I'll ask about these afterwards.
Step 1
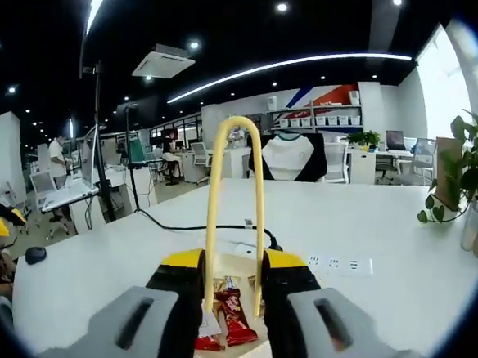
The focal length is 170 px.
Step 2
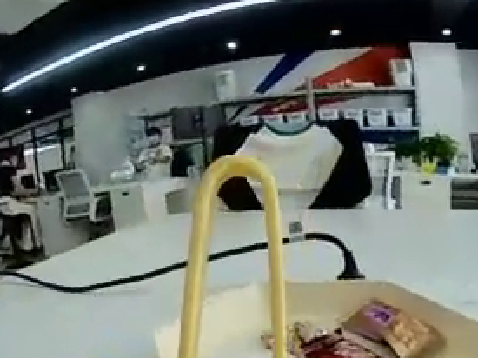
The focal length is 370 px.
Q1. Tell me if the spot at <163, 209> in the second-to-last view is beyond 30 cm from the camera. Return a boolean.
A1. true

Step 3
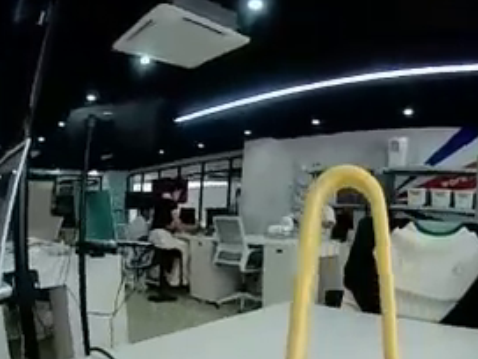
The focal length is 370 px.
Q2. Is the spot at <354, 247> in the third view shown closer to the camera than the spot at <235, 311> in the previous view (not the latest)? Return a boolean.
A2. false

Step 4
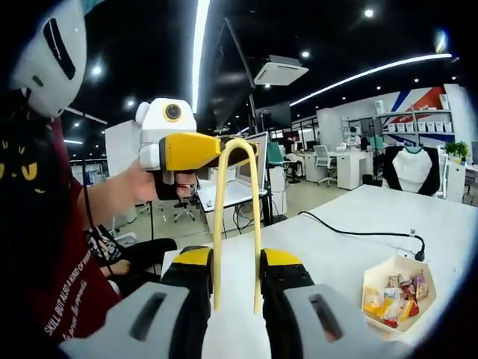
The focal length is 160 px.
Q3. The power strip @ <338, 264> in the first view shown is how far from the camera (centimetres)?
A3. 25.7 cm

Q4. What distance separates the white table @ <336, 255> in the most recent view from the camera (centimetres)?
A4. 32.2 cm

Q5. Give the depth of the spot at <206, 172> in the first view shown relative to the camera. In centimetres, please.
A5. 411.4 cm

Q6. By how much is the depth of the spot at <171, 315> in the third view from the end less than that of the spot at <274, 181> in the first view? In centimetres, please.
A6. 57.4 cm

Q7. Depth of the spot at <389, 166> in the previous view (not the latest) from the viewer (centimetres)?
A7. 482.3 cm

